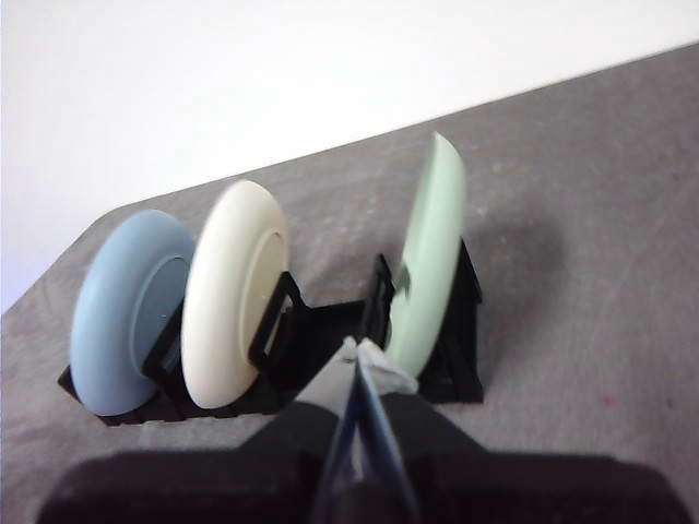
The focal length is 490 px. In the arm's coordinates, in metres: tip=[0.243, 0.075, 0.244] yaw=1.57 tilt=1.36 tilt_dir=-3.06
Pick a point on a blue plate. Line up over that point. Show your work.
Blue plate: pixel (132, 292)
Spot straight below the gripper: below the image
Gap right in the image ≈ -0.236 m
Gap up in the image ≈ 0.238 m
Image right, in the arm's axes = (cos(yaw), sin(yaw)) = (cos(1.57), sin(1.57)) = (0.001, 1.000)
Image up, in the arm's axes = (-sin(yaw), cos(yaw)) = (-1.000, 0.001)
Move = gap right * image right + gap up * image up = -0.236 * (0.001, 1.000) + 0.238 * (-1.000, 0.001) = (-0.238, -0.236) m
Target = tip + move = (0.243, 0.075) + (-0.238, -0.236) = (0.005, -0.161) m
Distance to move = sqrt((-0.238)^2 + (-0.236)^2) = 0.335 m
Already lined up (within 0.02 m)? 0.335 >= 0.02, so no
